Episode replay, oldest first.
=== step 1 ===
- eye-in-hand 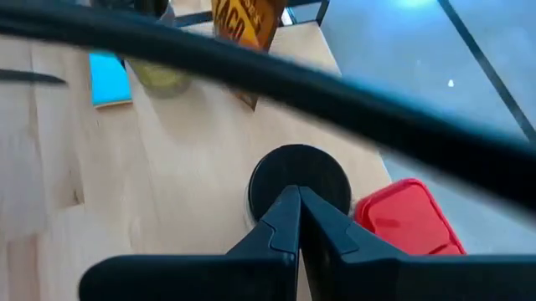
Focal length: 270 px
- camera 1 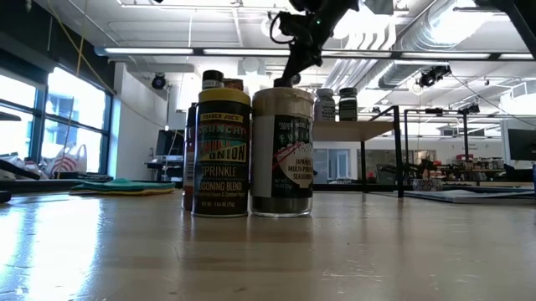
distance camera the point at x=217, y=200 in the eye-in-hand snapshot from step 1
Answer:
21.5 cm
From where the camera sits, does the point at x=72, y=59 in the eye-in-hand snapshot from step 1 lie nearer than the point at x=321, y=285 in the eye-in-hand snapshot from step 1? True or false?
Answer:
False
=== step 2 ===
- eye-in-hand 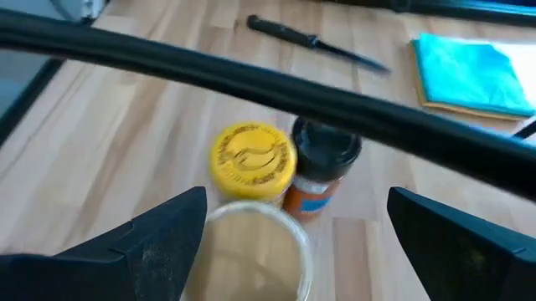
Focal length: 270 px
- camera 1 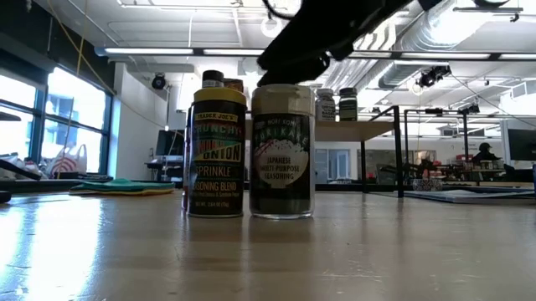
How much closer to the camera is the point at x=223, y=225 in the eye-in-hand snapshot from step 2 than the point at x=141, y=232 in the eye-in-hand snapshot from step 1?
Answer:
20.9 cm
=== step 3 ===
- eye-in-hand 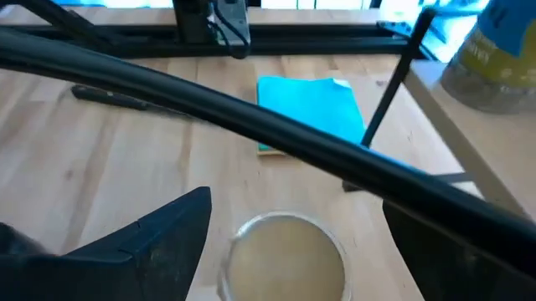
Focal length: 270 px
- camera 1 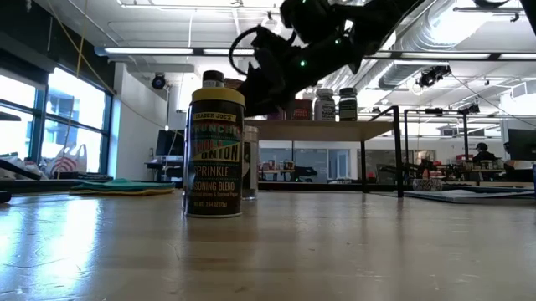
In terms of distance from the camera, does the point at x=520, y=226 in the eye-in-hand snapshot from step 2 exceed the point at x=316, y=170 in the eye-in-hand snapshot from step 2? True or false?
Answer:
True
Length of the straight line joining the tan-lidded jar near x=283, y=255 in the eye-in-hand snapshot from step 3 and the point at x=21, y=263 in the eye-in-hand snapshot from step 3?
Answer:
11.1 cm
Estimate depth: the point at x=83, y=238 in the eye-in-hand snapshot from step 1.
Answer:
32.6 cm
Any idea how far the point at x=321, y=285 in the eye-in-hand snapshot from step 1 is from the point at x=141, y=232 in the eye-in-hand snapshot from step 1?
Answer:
32.2 cm
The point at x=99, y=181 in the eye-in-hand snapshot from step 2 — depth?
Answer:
24.9 cm
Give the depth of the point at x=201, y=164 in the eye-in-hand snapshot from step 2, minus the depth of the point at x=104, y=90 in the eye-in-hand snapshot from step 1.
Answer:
-10.7 cm
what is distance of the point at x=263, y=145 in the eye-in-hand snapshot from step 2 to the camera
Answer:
15.4 cm
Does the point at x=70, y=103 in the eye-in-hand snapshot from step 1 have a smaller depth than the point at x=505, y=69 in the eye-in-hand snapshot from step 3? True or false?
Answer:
False
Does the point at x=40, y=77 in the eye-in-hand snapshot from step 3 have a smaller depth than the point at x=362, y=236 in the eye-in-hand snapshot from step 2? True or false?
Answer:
False
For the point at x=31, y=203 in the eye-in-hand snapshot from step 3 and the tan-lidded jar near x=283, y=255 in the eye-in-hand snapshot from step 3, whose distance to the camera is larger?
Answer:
The point at x=31, y=203 in the eye-in-hand snapshot from step 3
